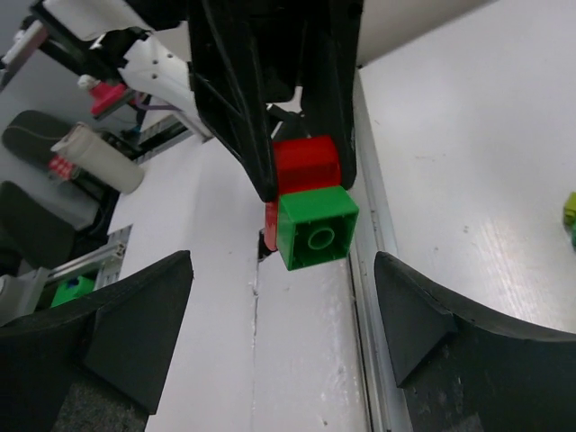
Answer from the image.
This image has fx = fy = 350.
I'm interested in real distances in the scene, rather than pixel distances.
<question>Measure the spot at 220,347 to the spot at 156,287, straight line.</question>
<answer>Around 44.2 cm.</answer>
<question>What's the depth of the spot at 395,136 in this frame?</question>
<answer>Around 53.9 cm.</answer>
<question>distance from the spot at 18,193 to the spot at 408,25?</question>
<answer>Around 192.2 cm.</answer>
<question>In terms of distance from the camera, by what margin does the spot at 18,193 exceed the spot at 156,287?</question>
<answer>Around 161.1 cm.</answer>
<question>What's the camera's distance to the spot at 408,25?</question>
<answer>Around 65.5 cm.</answer>
